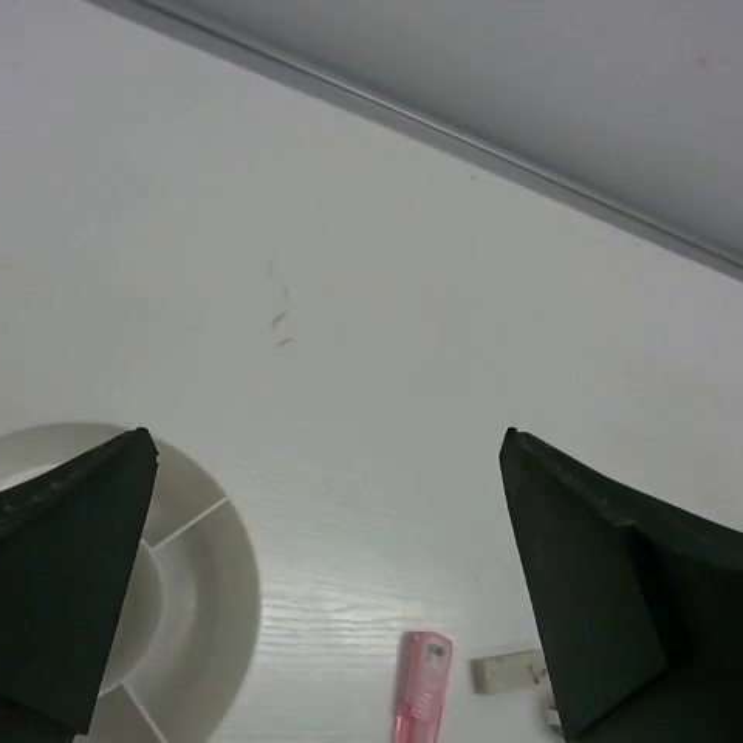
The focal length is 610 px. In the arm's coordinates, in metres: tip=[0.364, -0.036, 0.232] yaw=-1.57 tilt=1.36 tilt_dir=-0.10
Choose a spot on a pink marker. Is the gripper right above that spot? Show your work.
Pink marker: at (431, 650)
Going straight down, the gripper lands at: (169, 574)
Gap right in the picture ~ 0.166 m
Gap up in the picture ~ -0.038 m
Picture right, in the arm's axes = (cos(yaw), sin(yaw)) = (cos(-1.57), sin(-1.57)) = (0.001, -1.000)
Picture up, in the arm's axes = (-sin(yaw), cos(yaw)) = (1.000, 0.001)
Move = gap right * picture right + gap up * picture up = 0.166 * (0.001, -1.000) + (-0.038) * (1.000, 0.001) = (-0.038, -0.166) m
Target = tip + move = (0.364, -0.036) + (-0.038, -0.166) = (0.326, -0.202) m
Length of the move = sqrt((-0.038)**2 + (-0.166)**2) = 0.170 m
Lined up (within 0.02 m)? 0.170 >= 0.02, so no
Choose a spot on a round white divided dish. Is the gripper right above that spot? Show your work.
Round white divided dish: at (189, 618)
Going straight down, the gripper lands at: (169, 574)
Gap right in the picture ~ 0.014 m
Gap up in the picture ~ -0.022 m
Picture right, in the arm's axes = (cos(yaw), sin(yaw)) = (cos(-1.57), sin(-1.57)) = (0.001, -1.000)
Picture up, in the arm's axes = (-sin(yaw), cos(yaw)) = (1.000, 0.001)
Move = gap right * picture right + gap up * picture up = 0.014 * (0.001, -1.000) + (-0.022) * (1.000, 0.001) = (-0.022, -0.014) m
Target = tip + move = (0.364, -0.036) + (-0.022, -0.014) = (0.342, -0.050) m
Length of the move = sqrt((-0.022)**2 + (-0.014)**2) = 0.026 m
Lined up (within 0.02 m)? 0.026 >= 0.02, so no
